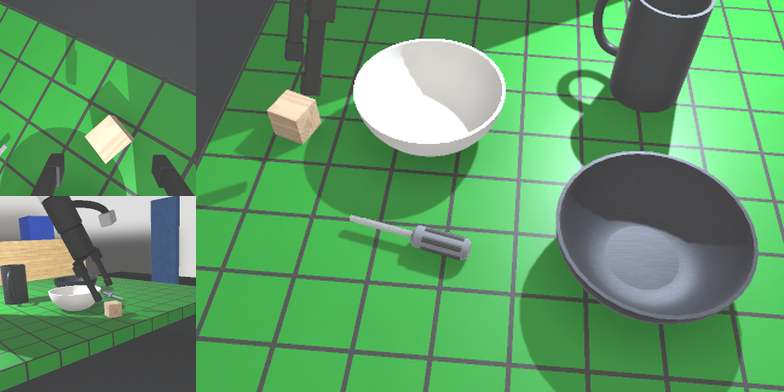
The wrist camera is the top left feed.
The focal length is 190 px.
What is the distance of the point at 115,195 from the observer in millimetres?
187

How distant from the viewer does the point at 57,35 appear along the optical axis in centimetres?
23.0

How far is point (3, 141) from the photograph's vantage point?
22.9 centimetres

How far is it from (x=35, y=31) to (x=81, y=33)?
77.2 centimetres

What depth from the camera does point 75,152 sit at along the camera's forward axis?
204mm

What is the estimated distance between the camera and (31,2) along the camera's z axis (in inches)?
42.60

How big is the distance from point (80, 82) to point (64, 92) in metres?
0.02

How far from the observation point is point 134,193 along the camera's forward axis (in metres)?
0.18

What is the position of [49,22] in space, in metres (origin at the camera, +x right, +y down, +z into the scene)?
(-0.264, -0.416, 1.030)

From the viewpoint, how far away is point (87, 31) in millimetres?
962

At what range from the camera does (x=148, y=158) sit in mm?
183

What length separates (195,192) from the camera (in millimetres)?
169

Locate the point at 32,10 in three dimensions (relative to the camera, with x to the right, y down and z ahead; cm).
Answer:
(-37.5, -50.3, 107.3)

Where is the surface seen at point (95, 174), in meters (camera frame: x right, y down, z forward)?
(-0.003, 0.080, 0.195)
